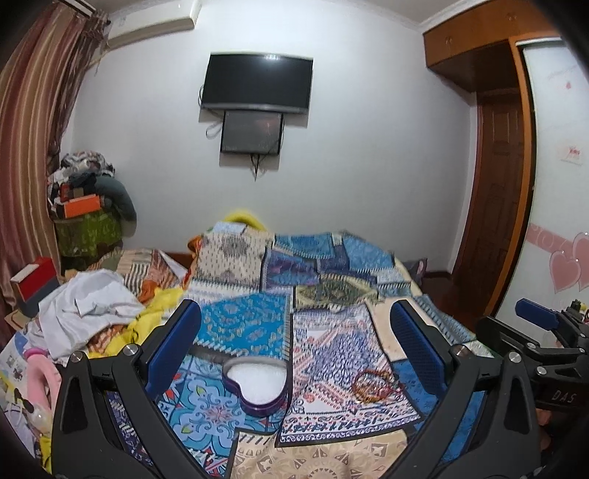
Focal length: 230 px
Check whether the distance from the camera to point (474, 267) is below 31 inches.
no
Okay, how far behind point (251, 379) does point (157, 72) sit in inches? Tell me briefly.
Around 33.8 inches, I think.
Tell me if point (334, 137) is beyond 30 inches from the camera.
yes
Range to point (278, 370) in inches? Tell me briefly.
Estimated at 11.8 inches.
